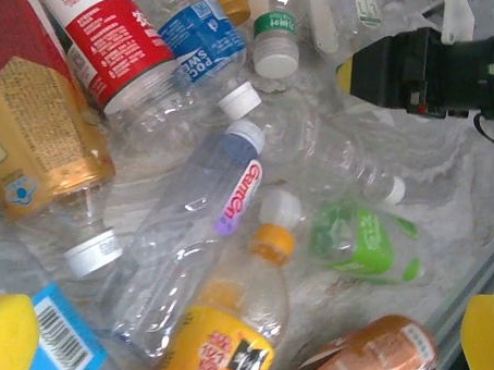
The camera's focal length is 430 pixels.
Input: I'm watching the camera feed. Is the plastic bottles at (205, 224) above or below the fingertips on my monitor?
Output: In the camera image, the plastic bottles at (205, 224) is above the fingertips.
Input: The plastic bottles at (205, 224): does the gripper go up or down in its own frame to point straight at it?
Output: It's down in the gripper's frame.
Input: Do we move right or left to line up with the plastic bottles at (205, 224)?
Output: Looks like left.
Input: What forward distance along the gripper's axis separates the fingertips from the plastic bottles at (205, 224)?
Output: 16.0 cm more.
